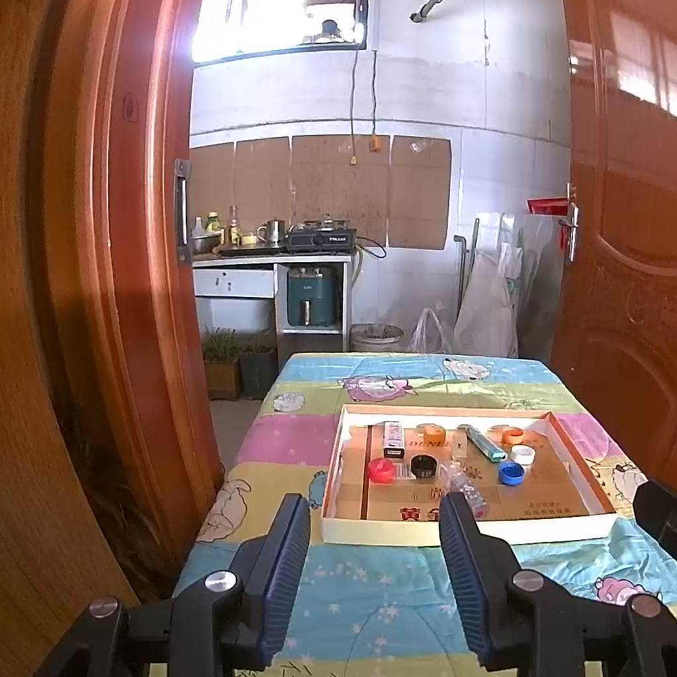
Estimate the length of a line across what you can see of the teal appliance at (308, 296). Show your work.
Physical size ≈ 23.6 cm
Edges: (287, 296), (335, 296)
Size in the image = 335 - 287 = 48 px
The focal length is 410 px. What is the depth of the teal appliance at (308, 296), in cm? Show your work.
Distance = focal length * physical size / size in the image = 410 * 23.6 / 48 = 201.6 cm
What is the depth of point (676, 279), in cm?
63.3
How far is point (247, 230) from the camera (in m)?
2.10
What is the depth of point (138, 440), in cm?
28.7
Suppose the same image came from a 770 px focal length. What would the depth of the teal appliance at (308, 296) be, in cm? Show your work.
Distance = focal length * physical size / size in the image = 770 * 23.6 / 48 = 378.6 cm
